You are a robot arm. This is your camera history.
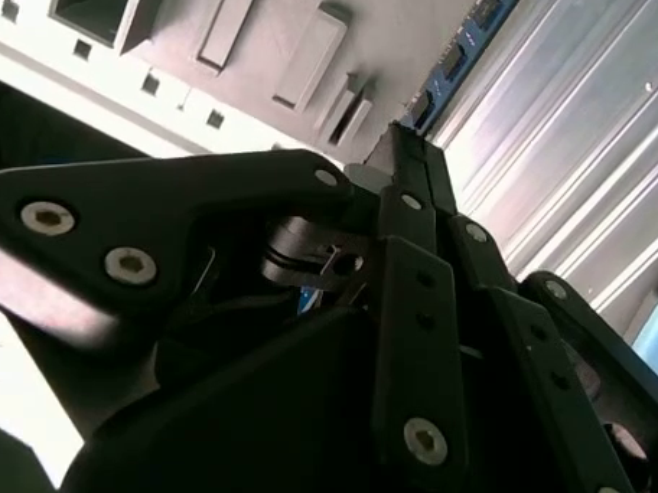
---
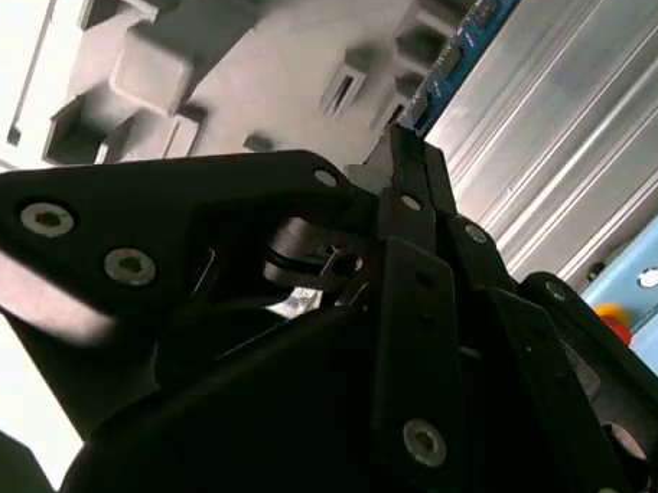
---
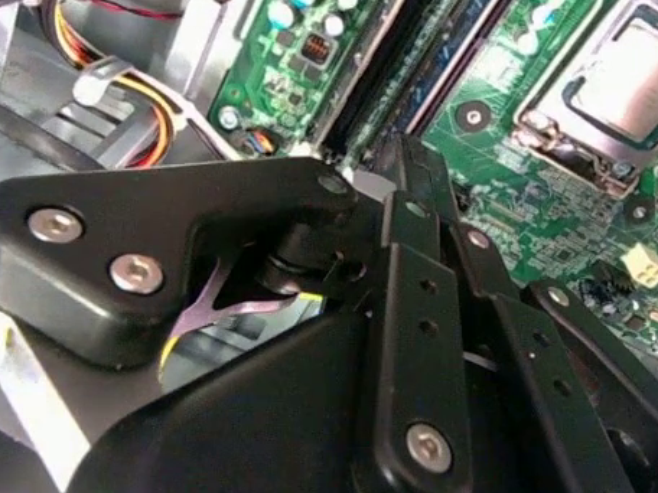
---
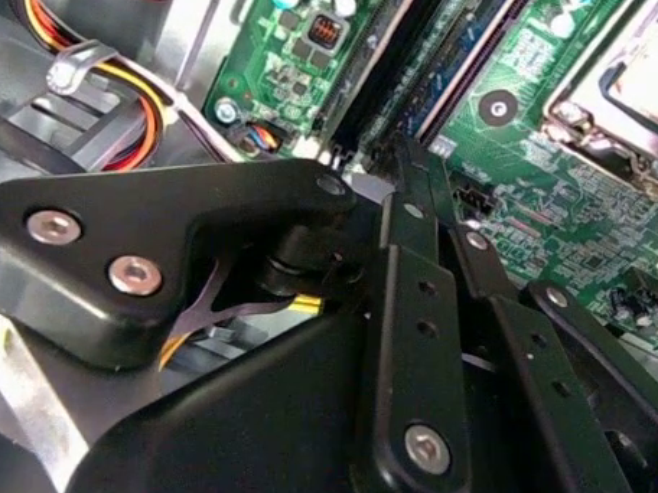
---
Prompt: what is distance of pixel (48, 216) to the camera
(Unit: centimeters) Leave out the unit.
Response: 7.8

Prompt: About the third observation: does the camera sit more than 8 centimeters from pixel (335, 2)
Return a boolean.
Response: True

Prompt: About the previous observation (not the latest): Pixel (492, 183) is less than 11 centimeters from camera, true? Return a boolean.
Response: False

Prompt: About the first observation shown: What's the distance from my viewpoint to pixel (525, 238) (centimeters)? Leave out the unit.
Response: 35.7

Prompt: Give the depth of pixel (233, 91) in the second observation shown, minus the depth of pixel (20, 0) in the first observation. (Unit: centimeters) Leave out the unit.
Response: 6.2

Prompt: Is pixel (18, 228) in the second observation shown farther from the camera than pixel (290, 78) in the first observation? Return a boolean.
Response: False

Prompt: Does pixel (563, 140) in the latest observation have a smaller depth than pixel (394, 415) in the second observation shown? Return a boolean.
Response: False

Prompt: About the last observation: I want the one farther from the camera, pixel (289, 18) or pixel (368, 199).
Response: pixel (289, 18)

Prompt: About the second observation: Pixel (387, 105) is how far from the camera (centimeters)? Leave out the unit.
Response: 34.3

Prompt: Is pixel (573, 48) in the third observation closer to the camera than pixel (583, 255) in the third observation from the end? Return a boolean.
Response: True

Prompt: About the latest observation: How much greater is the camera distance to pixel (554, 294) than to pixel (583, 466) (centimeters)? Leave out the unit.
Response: 4.7

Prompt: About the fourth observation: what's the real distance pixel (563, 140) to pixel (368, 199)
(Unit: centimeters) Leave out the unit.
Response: 8.0

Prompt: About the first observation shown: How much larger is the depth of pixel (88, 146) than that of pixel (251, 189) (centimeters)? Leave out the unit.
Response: 112.6

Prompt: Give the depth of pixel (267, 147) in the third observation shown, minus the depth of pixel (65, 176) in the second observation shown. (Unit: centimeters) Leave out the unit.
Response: 11.8

